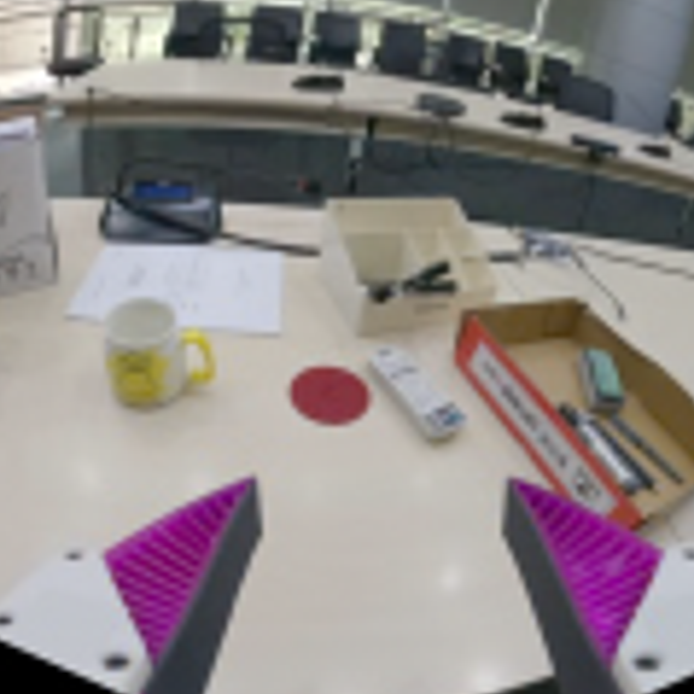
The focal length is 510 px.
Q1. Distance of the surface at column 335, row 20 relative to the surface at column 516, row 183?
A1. 345.5cm

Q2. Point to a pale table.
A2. column 84, row 492

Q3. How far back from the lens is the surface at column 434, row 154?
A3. 215.5cm

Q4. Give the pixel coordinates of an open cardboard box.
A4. column 591, row 387

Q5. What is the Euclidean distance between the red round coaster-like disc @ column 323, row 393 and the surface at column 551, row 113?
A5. 283.3cm

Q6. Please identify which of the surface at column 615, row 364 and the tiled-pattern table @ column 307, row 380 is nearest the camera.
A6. Not in frame

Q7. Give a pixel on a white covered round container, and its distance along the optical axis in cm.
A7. White covered round container not found

